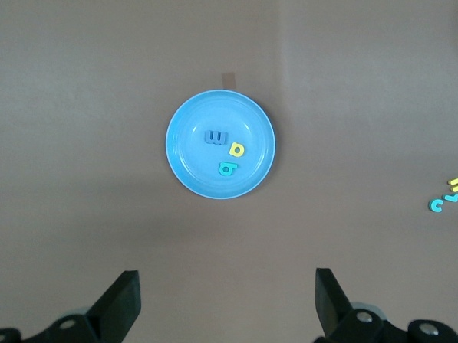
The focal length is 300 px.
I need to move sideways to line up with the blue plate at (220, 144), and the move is four centimetres to the left.
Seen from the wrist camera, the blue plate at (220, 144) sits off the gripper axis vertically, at six centimetres up.
